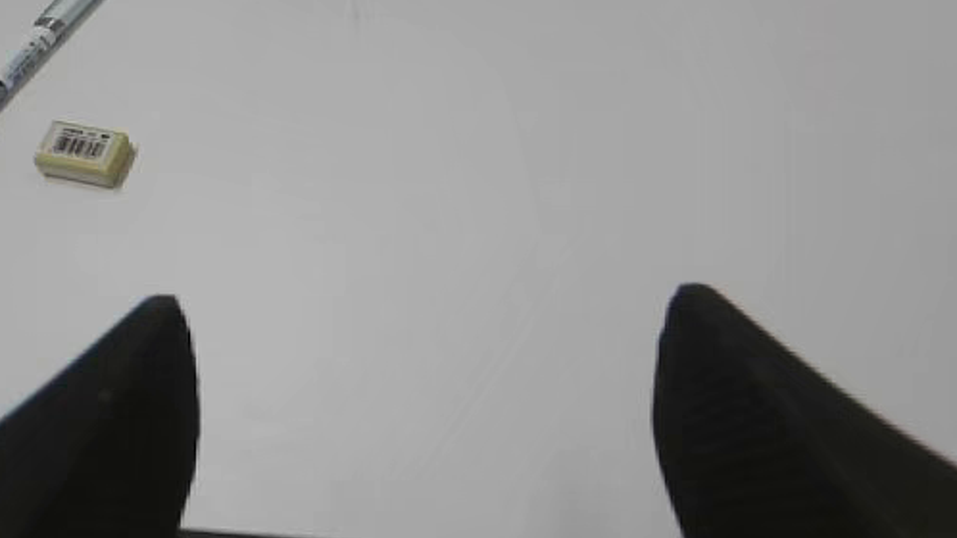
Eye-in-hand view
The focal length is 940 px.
From this photo, how wide is the yellow eraser seen at 79,154 (meters)?
roughly 0.023 m
What is the real-world size of the yellow eraser seen at 79,154 at its longest (meters)?
0.035 m, roughly.
Can you tell how far the yellow eraser seen at 79,154 is from the camera (meters)?
Approximately 0.385 m.
